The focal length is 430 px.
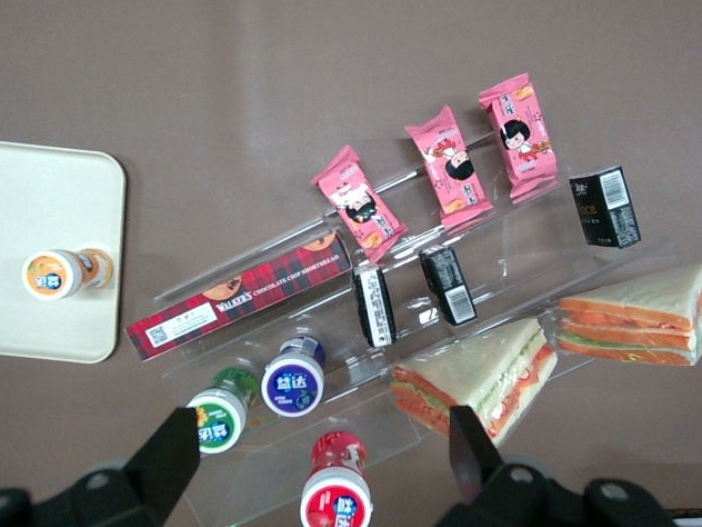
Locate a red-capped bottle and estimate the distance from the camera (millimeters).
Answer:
(337, 496), 334 millimeters

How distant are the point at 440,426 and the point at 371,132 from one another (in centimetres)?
34.4

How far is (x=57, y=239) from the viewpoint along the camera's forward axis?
53.0cm

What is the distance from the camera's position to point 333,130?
52.2cm

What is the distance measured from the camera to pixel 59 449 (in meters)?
0.540

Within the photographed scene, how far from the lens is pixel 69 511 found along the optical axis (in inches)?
3.45

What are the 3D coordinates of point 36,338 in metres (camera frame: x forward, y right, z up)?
(0.532, -0.393, -0.094)

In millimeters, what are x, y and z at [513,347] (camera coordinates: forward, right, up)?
(352, 135, -70)

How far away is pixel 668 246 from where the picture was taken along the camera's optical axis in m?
0.532

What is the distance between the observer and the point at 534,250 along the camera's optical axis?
0.522m

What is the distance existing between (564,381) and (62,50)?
0.750 metres

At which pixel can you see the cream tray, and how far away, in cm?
(56, 186), 52.7 cm

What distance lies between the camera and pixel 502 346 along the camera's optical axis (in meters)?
0.356

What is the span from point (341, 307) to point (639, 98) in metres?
0.447

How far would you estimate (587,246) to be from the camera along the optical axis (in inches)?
20.54

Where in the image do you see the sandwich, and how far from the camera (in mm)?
[474, 379], 319 mm

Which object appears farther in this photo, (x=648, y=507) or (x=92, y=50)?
(x=92, y=50)

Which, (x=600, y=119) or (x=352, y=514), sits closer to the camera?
(x=352, y=514)

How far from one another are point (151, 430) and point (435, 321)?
1.253ft
